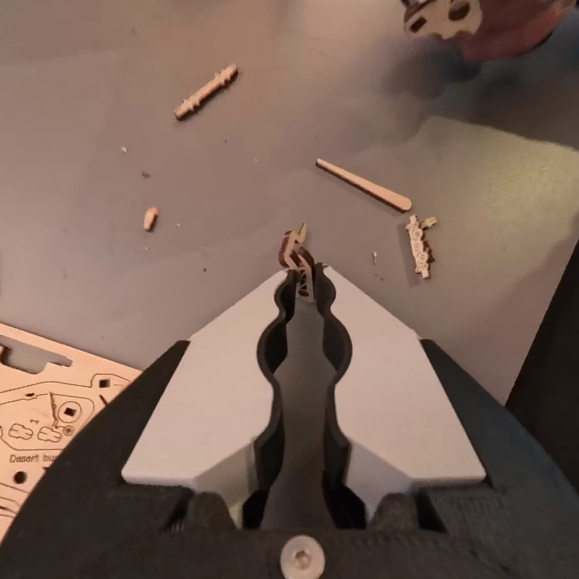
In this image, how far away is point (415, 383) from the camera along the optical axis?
0.262 feet

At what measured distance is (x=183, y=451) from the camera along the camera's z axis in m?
0.067

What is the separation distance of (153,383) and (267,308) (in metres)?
0.038

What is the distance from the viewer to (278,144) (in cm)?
18.7

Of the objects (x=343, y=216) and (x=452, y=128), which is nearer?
(x=343, y=216)

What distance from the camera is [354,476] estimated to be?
0.224ft

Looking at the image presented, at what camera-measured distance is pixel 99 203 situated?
0.166m

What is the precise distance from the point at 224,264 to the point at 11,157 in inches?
3.92

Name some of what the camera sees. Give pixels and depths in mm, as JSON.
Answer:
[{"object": "small chip", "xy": [150, 218], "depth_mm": 165}, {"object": "notched stick", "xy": [205, 91], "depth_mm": 181}, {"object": "tapered wooden stick", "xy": [364, 185], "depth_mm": 184}, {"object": "grey bench", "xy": [59, 39], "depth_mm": 180}]

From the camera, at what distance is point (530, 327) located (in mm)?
187

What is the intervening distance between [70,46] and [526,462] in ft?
0.770

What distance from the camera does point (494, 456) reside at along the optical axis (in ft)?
0.207

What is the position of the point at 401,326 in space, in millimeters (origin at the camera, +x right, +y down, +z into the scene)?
(31, 10, 98)

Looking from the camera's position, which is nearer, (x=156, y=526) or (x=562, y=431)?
(x=156, y=526)

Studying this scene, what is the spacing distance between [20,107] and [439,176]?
0.203 metres

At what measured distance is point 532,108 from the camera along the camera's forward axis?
0.722ft

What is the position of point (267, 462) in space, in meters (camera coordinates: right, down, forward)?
(-0.004, 0.035, 0.071)
